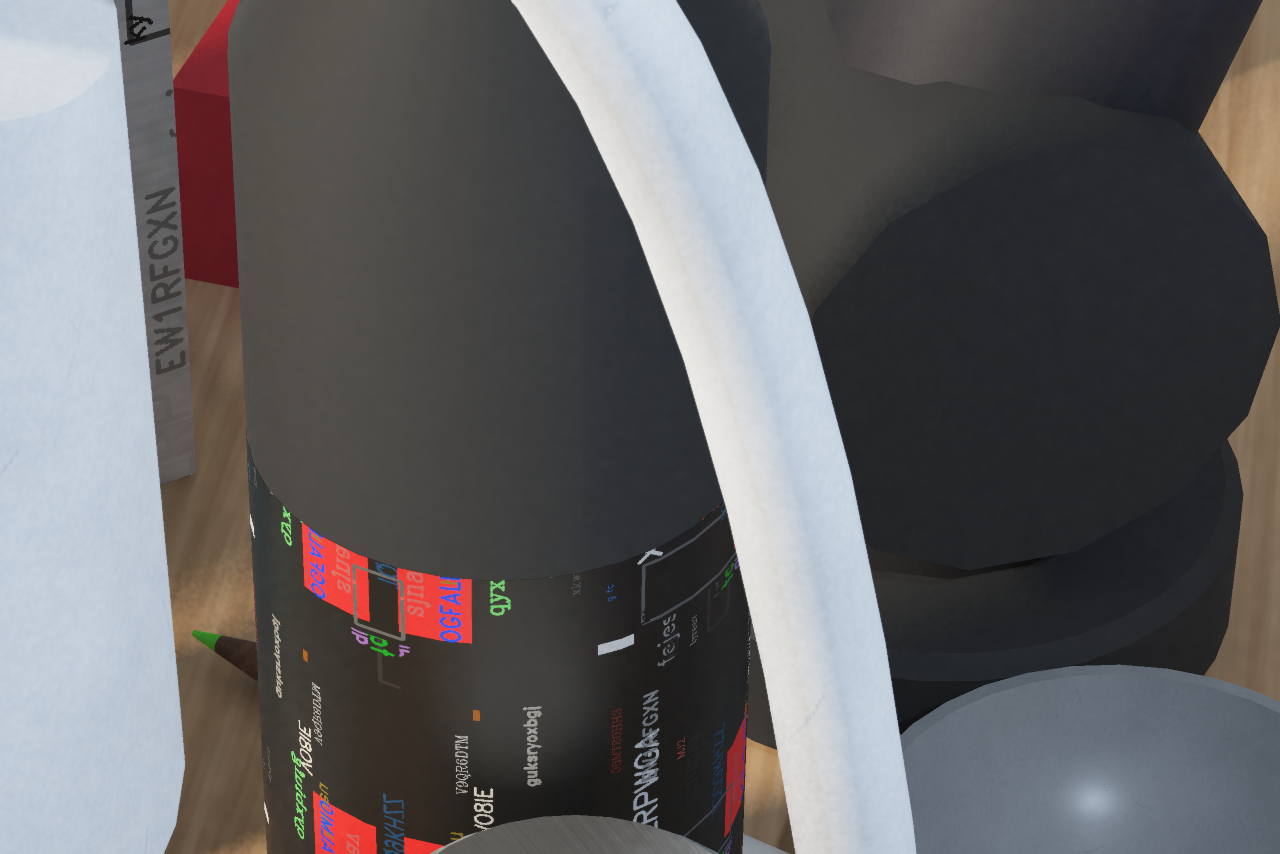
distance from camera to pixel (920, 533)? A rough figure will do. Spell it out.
thirty-six inches
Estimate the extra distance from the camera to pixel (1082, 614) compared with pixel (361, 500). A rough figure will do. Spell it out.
seven inches
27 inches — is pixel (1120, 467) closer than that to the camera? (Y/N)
N
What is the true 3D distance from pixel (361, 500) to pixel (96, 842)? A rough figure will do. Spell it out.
twelve inches
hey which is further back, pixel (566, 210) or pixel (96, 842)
pixel (566, 210)
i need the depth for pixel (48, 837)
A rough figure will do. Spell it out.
eighteen inches
